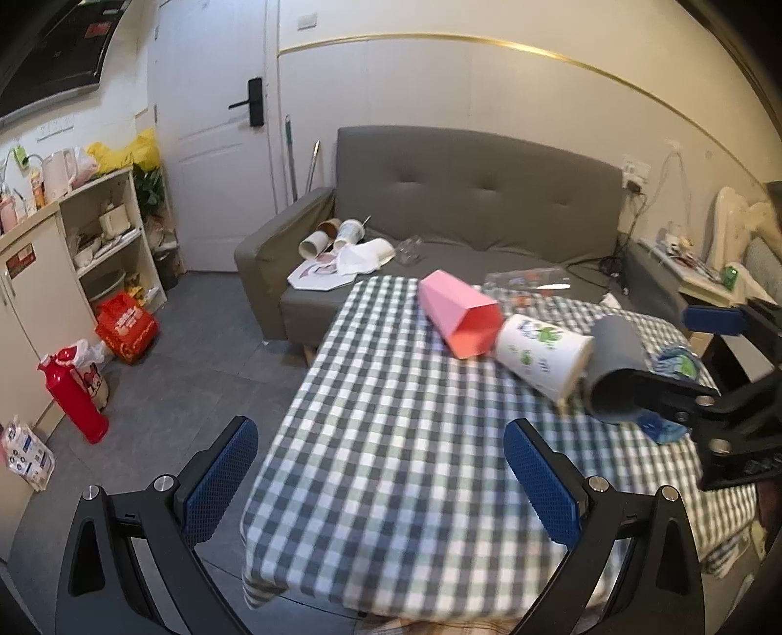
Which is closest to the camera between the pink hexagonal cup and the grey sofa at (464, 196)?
pink hexagonal cup
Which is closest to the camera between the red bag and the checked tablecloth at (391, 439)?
checked tablecloth
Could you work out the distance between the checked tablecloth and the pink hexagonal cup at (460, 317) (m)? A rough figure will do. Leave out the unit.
0.13
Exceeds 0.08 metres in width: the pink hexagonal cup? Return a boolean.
false
